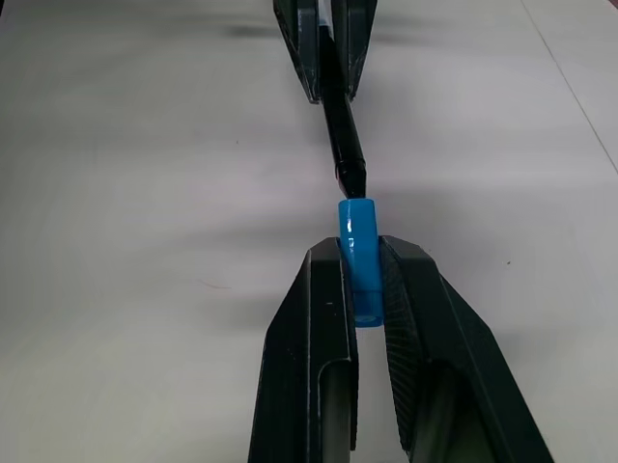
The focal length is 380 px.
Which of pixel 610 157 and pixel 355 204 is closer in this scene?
pixel 355 204

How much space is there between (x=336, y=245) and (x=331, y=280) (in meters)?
0.020

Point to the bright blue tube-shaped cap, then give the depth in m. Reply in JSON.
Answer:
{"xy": [356, 259], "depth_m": 0.094}

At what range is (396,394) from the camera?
7.6cm

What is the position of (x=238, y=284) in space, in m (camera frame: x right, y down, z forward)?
(-0.031, 0.025, 0.178)

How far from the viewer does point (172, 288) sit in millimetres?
172

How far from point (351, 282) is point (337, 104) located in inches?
2.91

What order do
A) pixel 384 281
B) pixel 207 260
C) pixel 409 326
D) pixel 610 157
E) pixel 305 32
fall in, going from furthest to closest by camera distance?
1. pixel 610 157
2. pixel 207 260
3. pixel 305 32
4. pixel 384 281
5. pixel 409 326

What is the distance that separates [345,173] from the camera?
118mm

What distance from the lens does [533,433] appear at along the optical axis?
2.12 inches

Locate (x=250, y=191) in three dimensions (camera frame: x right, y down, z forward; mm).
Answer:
(-28, -21, 202)

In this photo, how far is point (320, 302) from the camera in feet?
0.226

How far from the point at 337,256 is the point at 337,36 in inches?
3.86

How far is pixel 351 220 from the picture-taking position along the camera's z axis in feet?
0.325

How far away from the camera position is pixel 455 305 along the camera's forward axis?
6.7 centimetres

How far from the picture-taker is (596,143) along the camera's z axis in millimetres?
288

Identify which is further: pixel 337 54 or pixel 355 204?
pixel 337 54
